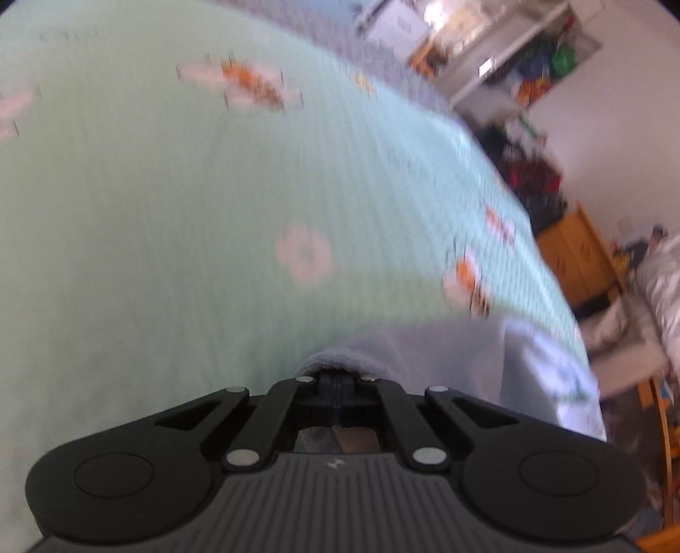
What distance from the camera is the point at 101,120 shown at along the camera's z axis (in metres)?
0.166

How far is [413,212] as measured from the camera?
370 millimetres

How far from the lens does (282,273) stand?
0.667 feet

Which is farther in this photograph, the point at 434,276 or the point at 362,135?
the point at 362,135

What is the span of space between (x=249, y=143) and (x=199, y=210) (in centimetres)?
10.1

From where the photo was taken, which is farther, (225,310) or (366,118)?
(366,118)

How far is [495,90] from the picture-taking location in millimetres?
2134

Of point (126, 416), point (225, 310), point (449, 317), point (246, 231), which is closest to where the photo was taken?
point (126, 416)

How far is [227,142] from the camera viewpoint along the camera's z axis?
239 mm

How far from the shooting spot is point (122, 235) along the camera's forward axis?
142 millimetres

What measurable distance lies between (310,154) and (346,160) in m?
0.054

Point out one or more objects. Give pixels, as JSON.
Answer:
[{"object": "blue garment", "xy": [426, 353]}]

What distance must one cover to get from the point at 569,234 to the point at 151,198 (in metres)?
1.544

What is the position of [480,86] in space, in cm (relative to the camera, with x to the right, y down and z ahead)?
(123.7, -168.2, 222.0)

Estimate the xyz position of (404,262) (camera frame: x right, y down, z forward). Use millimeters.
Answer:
(62, -13, 301)

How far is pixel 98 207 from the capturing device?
13.9cm

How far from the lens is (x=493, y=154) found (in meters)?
1.599

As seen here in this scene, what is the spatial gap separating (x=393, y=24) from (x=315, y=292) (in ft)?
7.432
